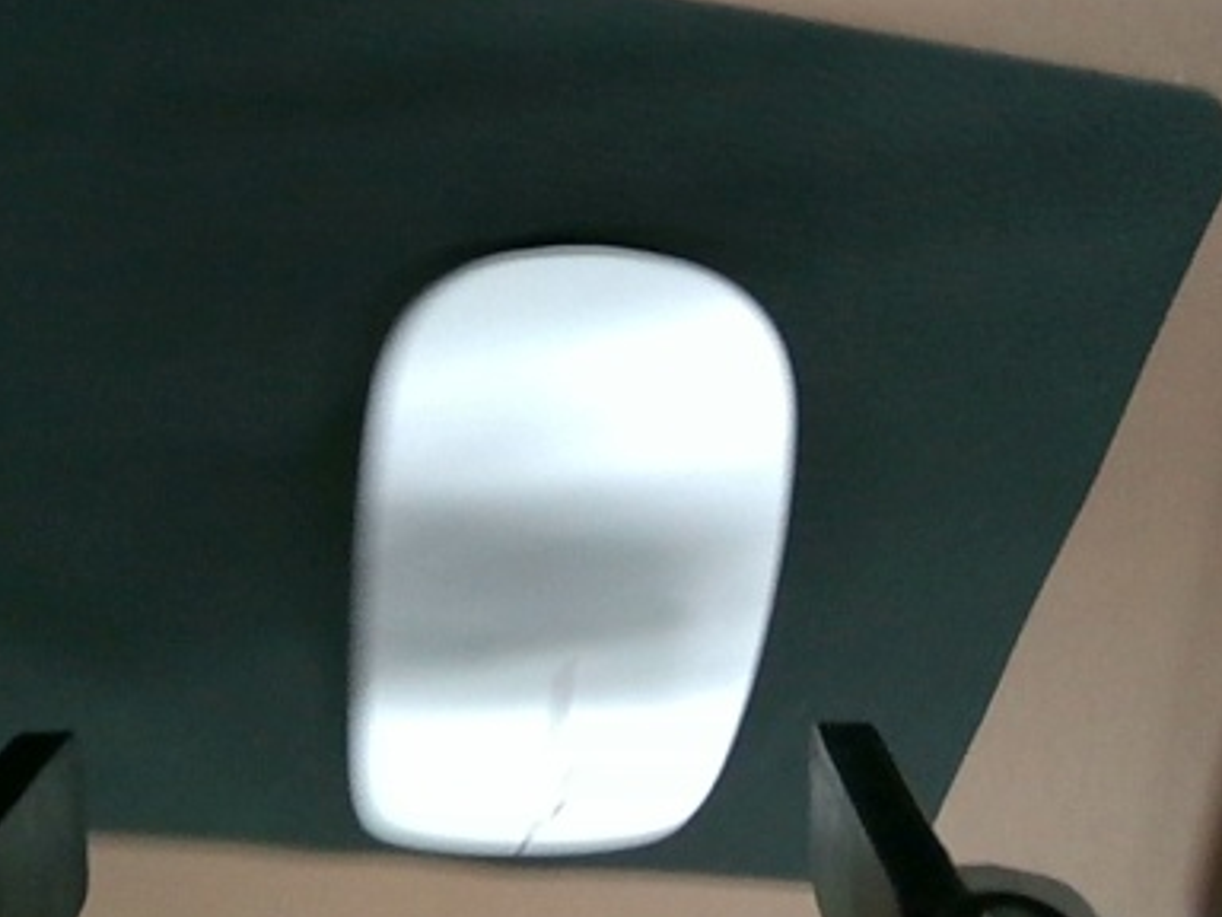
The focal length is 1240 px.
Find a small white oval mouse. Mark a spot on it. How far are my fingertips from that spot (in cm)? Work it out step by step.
Where the fingertips would meet: at (454, 751), depth ≈ 16.4 cm
Small white oval mouse: at (580, 412), depth ≈ 16.3 cm
Forward = object depth − fingertip depth = 16.3 − 16.4 = -0.1 cm
Right of the fingertips ≈ 1.7 cm
Down from the fingertips ≈ -4.5 cm
Distance = √(forward² + right² + down²) = √((-0.1)² + 1.7² + (-4.5)²) = 4.8 cm
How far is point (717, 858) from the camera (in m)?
0.231
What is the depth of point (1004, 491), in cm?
19.7
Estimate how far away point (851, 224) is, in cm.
17.4
